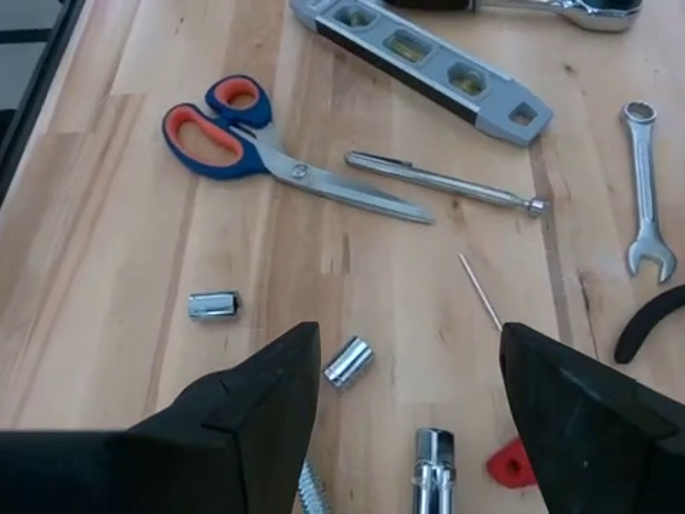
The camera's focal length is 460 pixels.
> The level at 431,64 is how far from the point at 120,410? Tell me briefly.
Straight line: 29.3cm.
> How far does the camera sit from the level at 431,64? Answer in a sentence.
I'd say 32.2cm.
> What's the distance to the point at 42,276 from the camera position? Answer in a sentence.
I'd estimate 30.1cm.
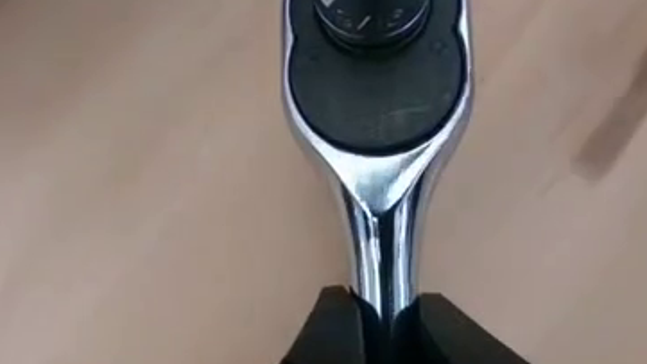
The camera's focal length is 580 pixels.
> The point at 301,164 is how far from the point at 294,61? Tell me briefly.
Straight line: 6.9cm.
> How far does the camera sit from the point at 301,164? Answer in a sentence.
I'd say 16.5cm.
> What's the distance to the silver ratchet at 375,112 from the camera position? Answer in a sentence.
I'd estimate 9.5cm.
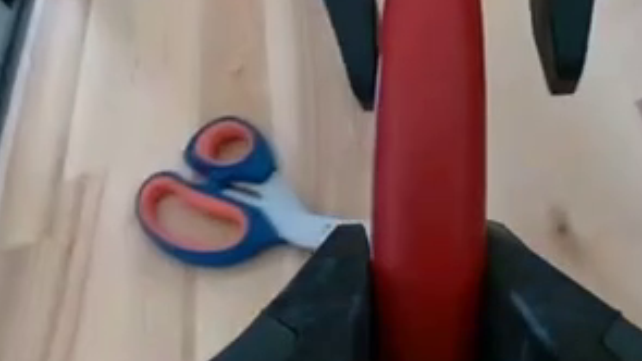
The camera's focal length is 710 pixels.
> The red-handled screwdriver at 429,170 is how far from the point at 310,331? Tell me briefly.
Straight line: 2.7cm.
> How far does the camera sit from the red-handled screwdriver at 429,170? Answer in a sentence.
I'd say 8.6cm.
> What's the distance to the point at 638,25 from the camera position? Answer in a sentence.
I'd estimate 33.9cm.
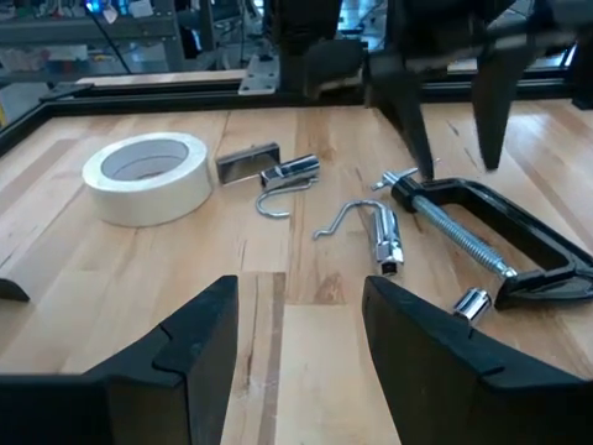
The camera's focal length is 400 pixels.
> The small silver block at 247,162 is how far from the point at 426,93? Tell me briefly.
Straight line: 28.2cm.
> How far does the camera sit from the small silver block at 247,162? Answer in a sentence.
I'd say 39.0cm.
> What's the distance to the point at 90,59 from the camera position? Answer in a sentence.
I'd estimate 212.4cm.
